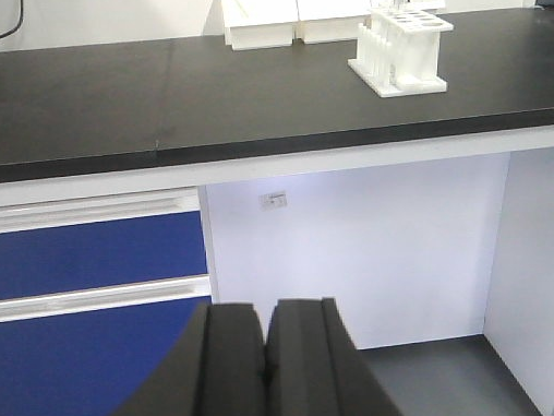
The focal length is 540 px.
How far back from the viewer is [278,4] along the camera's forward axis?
1281mm

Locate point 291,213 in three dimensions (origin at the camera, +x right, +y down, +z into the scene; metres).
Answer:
(0.032, 0.012, 1.177)

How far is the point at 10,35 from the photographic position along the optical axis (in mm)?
1252

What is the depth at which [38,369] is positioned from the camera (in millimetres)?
792

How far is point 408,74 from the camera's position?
32.01 inches

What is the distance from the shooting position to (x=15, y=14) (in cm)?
123.0

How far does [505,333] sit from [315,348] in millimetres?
1365

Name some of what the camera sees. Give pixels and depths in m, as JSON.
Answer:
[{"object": "rack", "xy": [400, 48], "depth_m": 0.806}]

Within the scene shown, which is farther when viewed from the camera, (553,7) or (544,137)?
(553,7)

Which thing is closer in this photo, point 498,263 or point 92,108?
point 92,108

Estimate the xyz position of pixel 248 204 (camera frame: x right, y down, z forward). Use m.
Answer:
(-0.063, -0.007, 1.150)

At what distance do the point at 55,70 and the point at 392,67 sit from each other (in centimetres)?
65.9

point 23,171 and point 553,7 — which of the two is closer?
point 23,171

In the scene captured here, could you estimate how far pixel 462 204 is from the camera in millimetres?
1239

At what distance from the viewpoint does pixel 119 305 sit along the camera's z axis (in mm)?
758

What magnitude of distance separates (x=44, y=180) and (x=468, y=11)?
44.71 inches

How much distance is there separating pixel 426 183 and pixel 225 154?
2.146 feet

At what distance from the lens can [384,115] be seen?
0.739 metres
